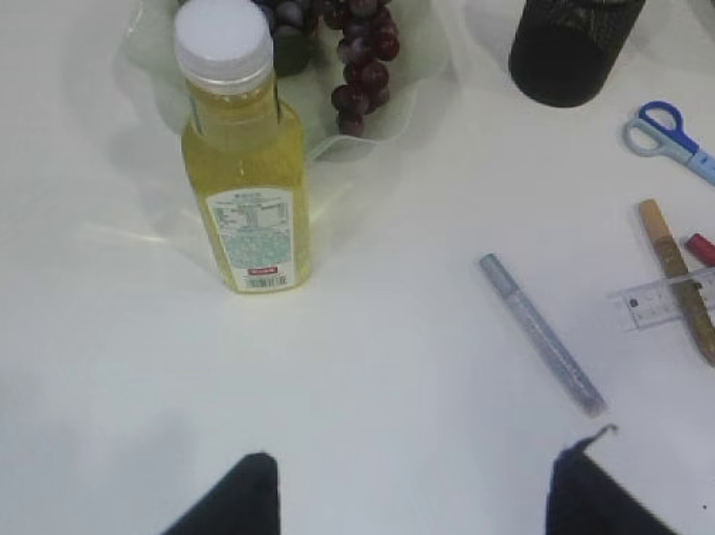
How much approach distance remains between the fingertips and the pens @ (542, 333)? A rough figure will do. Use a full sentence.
To be level with the pens @ (542, 333), the gripper must still advance 0.32 m.

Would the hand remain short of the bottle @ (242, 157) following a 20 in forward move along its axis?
No.

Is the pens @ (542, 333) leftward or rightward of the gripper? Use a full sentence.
The side of the gripper that the pens @ (542, 333) is on is the right.

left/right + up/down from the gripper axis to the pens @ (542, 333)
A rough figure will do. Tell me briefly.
The gripper should go 0.09 m right and 0.10 m down.

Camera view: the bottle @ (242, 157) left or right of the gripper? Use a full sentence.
Relative to the end effector, the bottle @ (242, 157) falls on the left.

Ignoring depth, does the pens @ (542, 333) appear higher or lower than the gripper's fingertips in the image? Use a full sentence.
The pens @ (542, 333) is higher in the image.

